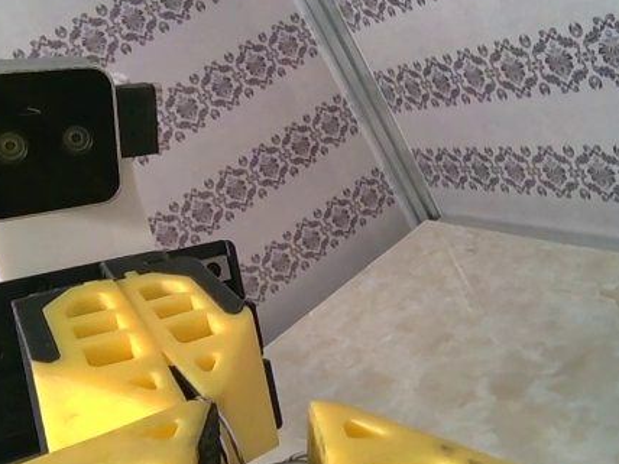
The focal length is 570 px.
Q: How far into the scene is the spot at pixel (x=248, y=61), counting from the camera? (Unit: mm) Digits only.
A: 802
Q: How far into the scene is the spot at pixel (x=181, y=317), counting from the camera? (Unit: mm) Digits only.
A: 135
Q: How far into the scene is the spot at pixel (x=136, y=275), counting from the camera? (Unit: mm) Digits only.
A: 160
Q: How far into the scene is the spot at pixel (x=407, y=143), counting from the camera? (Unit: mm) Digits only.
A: 893
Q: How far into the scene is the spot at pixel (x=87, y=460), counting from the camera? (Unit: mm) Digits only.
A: 70
